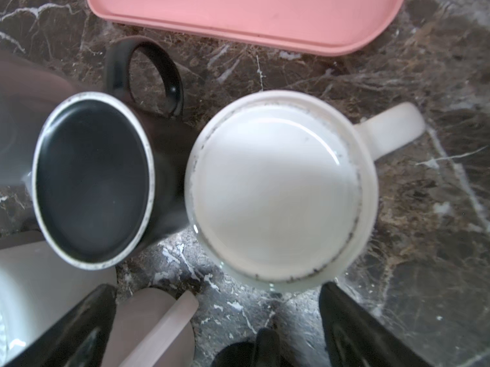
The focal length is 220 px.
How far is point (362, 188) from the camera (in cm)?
8.2
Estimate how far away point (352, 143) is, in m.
0.083
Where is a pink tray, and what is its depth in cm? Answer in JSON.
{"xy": [319, 16], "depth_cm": 15.5}
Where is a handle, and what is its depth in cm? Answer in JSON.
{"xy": [120, 51], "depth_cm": 12.1}
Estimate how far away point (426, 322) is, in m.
0.136
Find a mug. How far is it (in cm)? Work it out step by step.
Pixel: (282, 197)
Edge pixels: (203, 129), (375, 218)
Apparent size = √((375 - 203)² + (218 - 129)²) = 194 px
True size ≈ 7.8 cm
Distance from the camera = focal length × true size / apparent size = 220 × 7.8 / 194 = 8.8 cm
